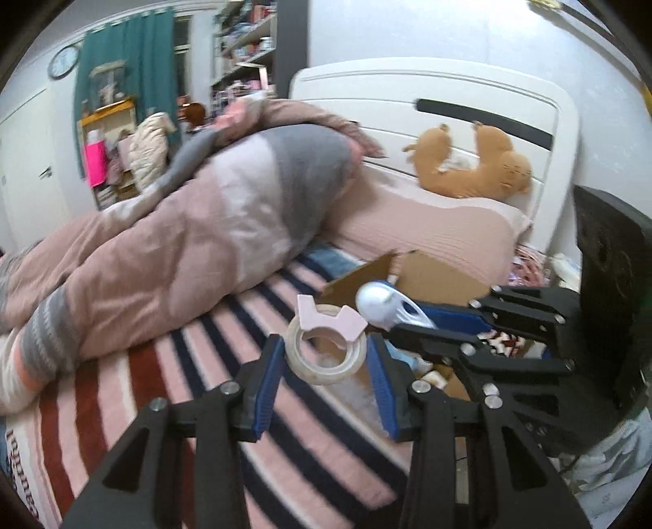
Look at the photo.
Checking the soft toy at x=463, y=183 against pixel x=163, y=346, the one with less depth is pixel x=163, y=346.
Of the striped blanket at x=171, y=391 and the big lumpy quilt at x=183, y=244, the one nearer the lens is the striped blanket.
Along the camera's viewing axis, pixel x=402, y=452 is twenty-six centimetres out.
The estimated distance from pixel x=163, y=346 to the striped blanket at x=171, y=391 is eleven centimetres.
The tape roll at x=324, y=352 has a depth from the camera of twenty-nine centimetres.
